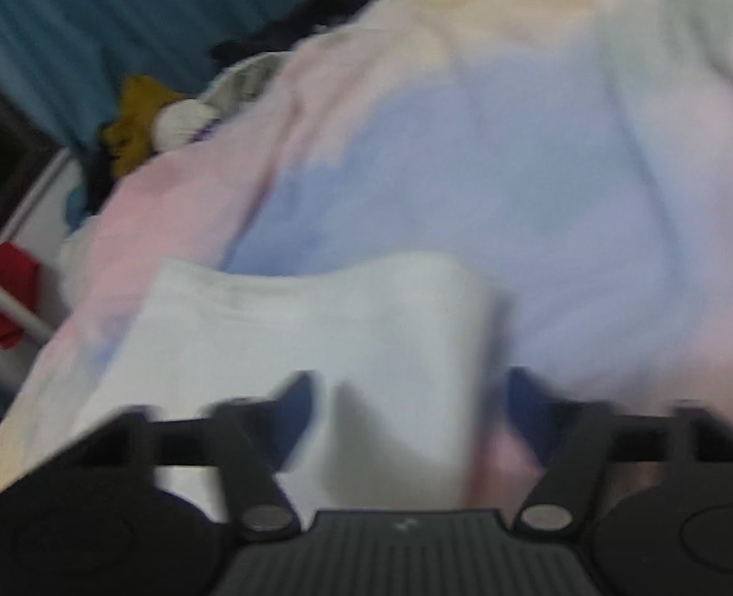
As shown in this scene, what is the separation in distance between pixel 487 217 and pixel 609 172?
0.062 metres

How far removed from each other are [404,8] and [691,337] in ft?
1.513

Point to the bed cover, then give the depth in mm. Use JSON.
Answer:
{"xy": [593, 126], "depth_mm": 207}

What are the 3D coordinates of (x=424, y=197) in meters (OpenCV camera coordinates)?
(0.031, -0.054, 0.254)

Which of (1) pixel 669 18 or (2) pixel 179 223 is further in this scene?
(2) pixel 179 223

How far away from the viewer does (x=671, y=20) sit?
0.627ft

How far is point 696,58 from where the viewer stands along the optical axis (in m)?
0.175

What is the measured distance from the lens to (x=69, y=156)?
4.328 ft

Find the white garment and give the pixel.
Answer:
(323, 319)

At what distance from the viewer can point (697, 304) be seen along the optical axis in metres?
0.133

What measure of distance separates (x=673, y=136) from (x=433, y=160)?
13.5 cm

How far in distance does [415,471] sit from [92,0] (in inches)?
64.00

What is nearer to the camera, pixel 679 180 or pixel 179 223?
pixel 679 180

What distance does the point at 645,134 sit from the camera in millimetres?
183

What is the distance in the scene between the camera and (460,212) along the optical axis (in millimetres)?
233

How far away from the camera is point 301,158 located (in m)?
0.345

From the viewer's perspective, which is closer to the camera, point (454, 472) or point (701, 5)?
point (454, 472)

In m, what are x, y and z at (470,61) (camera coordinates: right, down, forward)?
(0.068, -0.161, 0.292)

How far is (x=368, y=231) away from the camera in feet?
0.866
